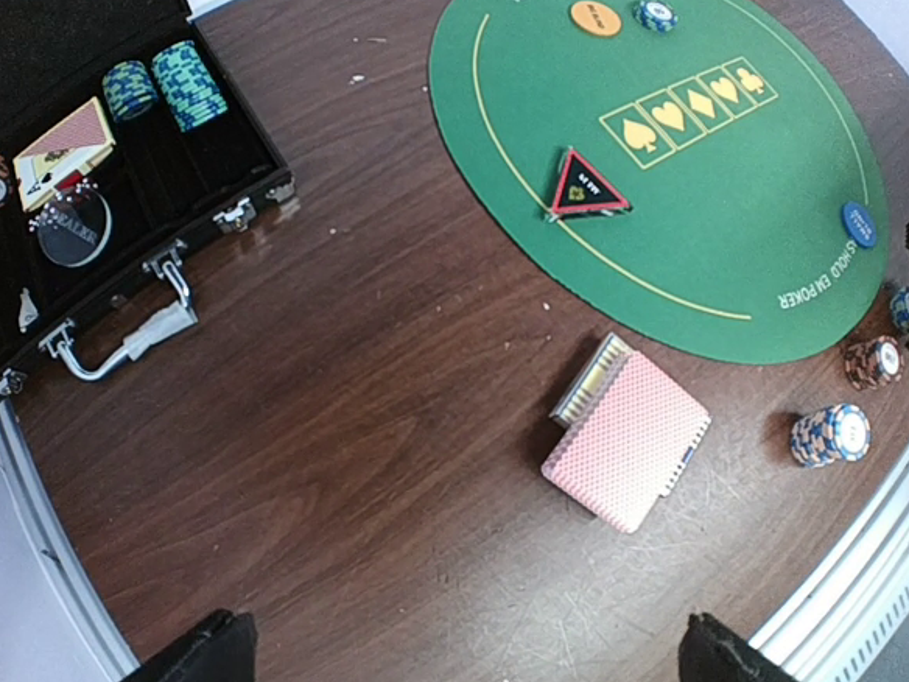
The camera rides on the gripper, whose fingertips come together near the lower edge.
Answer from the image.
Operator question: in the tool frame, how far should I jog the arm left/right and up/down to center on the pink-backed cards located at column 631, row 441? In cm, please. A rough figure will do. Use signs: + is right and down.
10, 7
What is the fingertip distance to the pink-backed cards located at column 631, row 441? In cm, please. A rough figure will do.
23
